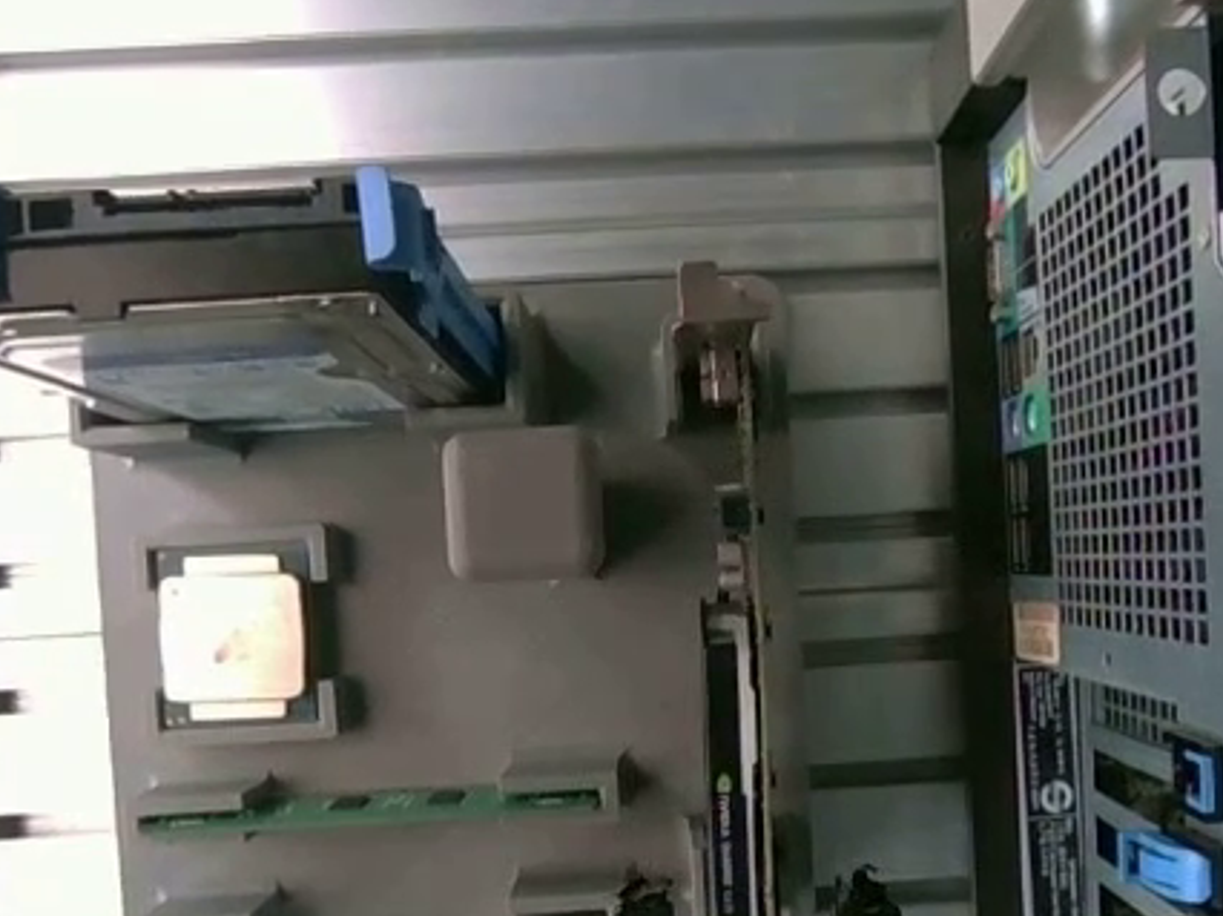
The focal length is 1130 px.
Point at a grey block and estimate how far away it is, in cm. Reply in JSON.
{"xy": [523, 492], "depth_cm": 21.5}
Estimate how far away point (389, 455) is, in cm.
35.2
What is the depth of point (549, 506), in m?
0.21
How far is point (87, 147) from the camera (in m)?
0.35
